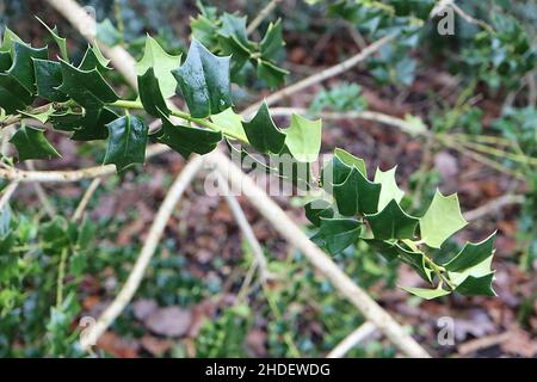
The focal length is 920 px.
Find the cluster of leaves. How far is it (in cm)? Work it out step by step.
Position in the image: (399, 228)
Opposite edges: (322, 180), (492, 281)
Size in the image = √((492 - 322)² + (281 - 180)²) = 198 px
Actual size ≈ 9.6 cm
Distance = focal length × actual size / size in the image = 920 × 9.6 / 198 = 44.6 cm
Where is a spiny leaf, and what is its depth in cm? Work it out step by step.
Position in the image: (204, 81)
Opposite edges: (195, 39), (211, 114)
Size in the image = √((211 - 195)² + (114 - 39)²) = 77 px
Actual size ≈ 3.6 cm
Distance = focal length × actual size / size in the image = 920 × 3.6 / 77 = 43.0 cm
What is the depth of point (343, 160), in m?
0.455
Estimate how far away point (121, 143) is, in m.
0.448
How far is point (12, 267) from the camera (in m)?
0.599
